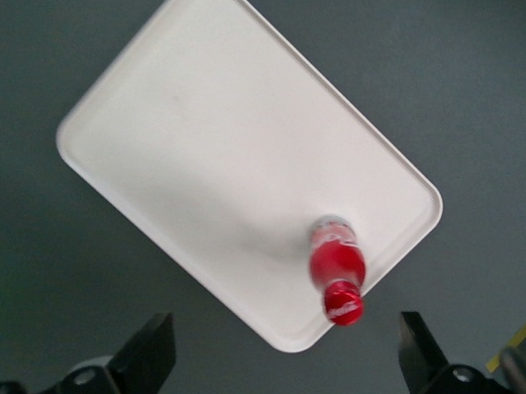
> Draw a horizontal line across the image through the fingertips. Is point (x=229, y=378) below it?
Yes.
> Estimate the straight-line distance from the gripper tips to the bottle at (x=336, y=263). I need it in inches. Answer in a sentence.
The distance separating the bottle at (x=336, y=263) from the fingertips is 5.9 inches.
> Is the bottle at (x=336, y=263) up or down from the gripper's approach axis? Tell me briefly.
Move the gripper down.
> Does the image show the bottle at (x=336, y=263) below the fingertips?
No.
